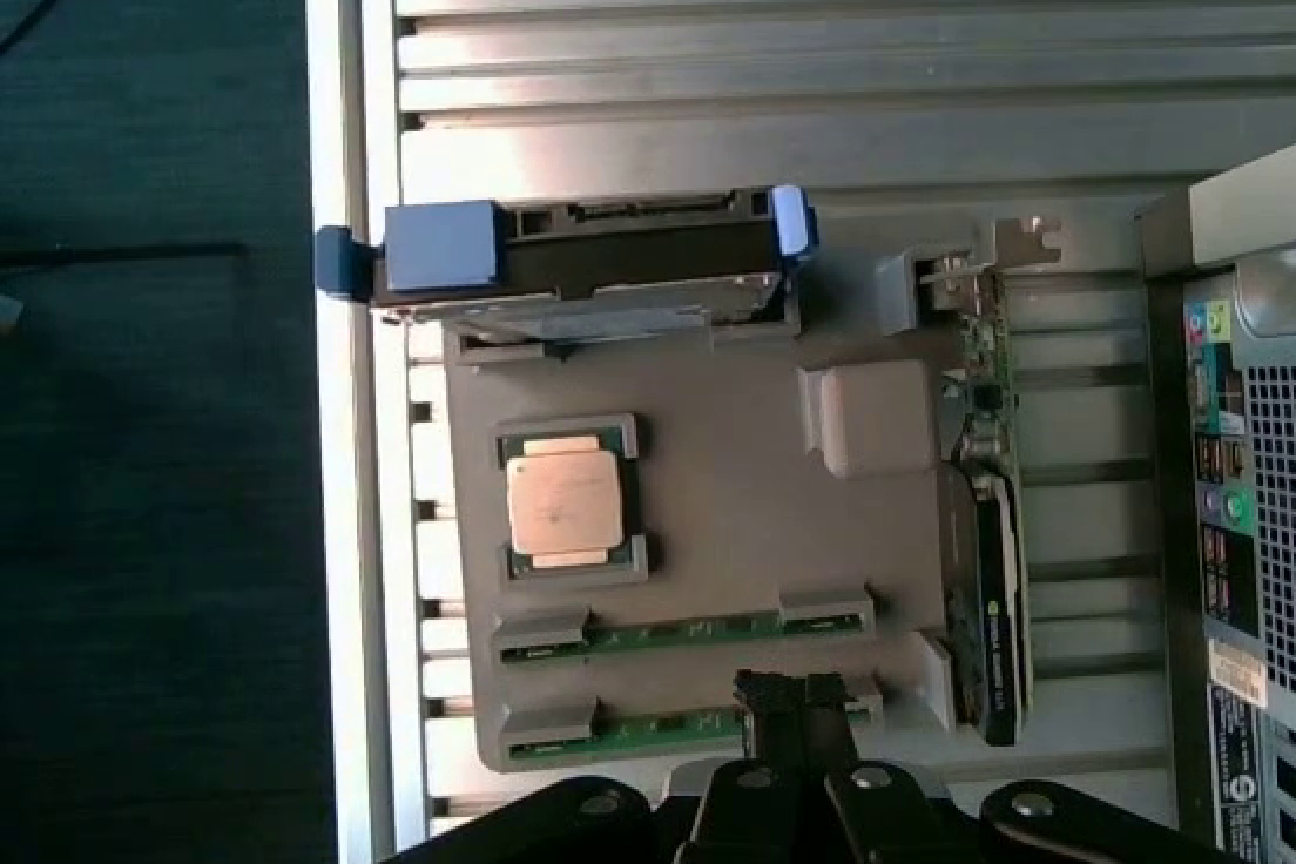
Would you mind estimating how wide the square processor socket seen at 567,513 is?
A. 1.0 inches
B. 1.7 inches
B. 1.7 inches
